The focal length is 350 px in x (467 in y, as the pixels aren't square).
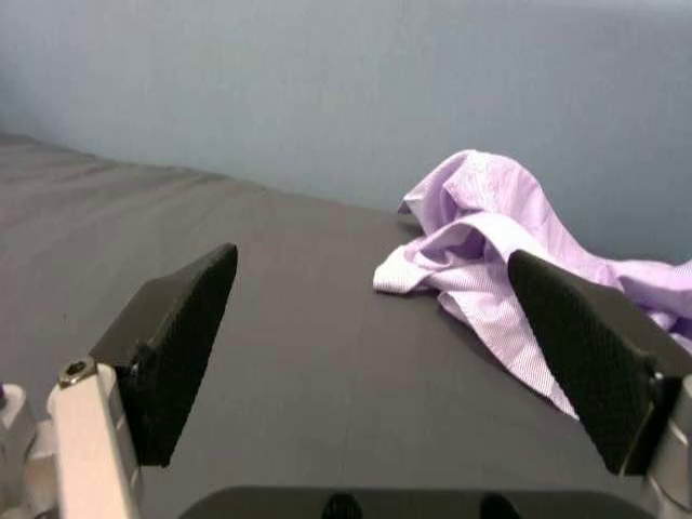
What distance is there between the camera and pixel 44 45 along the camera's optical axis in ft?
2.47

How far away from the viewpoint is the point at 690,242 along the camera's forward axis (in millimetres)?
693

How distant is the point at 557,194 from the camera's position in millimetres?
695

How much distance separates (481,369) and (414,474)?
13.7 cm

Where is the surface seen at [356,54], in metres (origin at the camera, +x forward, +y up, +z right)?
(0.664, 0.295, 0.025)

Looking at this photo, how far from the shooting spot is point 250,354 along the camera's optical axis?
36.4 centimetres

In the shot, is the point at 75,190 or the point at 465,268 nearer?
the point at 465,268

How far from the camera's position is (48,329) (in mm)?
363

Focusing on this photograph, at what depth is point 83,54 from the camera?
0.74 m

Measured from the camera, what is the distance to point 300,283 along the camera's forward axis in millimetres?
466

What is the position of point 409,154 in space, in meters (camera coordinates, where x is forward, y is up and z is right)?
(0.710, 0.164, 0.134)

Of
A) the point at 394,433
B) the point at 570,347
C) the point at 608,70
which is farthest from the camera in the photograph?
the point at 608,70

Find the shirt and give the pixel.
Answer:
(488, 244)

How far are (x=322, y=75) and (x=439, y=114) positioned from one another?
0.23 meters

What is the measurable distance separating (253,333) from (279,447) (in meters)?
0.12

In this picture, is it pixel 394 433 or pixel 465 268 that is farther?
pixel 465 268

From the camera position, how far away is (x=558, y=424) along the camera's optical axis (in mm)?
330

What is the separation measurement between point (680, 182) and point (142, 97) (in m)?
1.09
